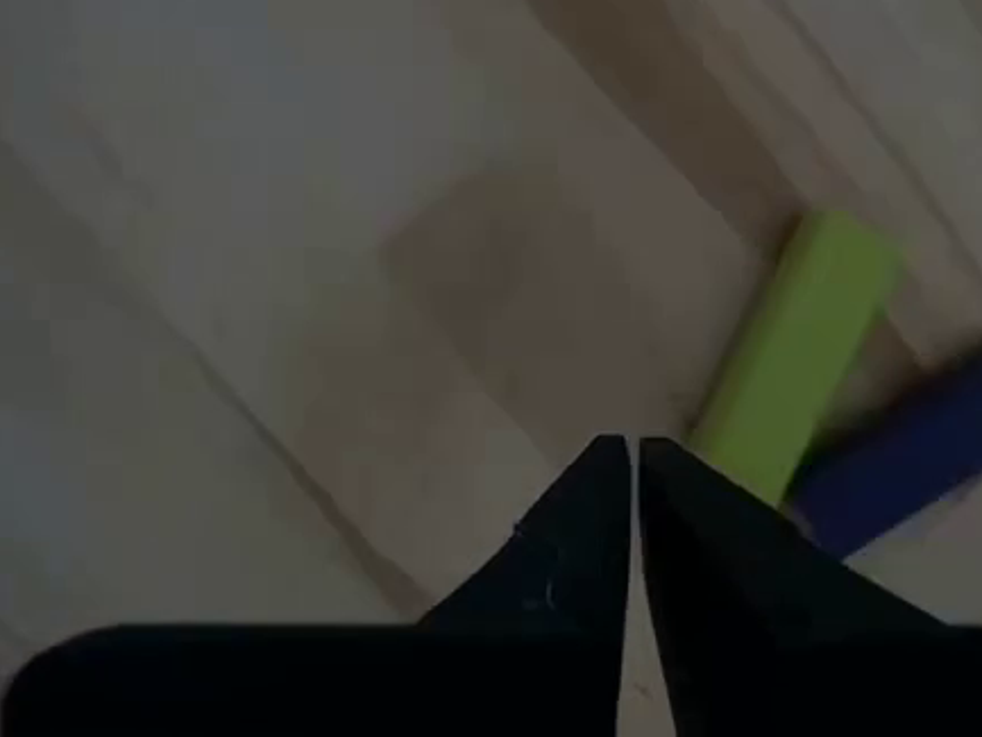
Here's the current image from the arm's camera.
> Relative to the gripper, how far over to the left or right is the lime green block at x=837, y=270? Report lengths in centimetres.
The lateral shift required before the jaws line up with the lime green block at x=837, y=270 is 5.2 centimetres to the right.
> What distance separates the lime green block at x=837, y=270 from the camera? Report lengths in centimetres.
The picture puts the lime green block at x=837, y=270 at a depth of 16.8 centimetres.
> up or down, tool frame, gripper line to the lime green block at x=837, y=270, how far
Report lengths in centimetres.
From the hand camera's perspective, the lime green block at x=837, y=270 is offset from the gripper centerline by 1.0 centimetres up.
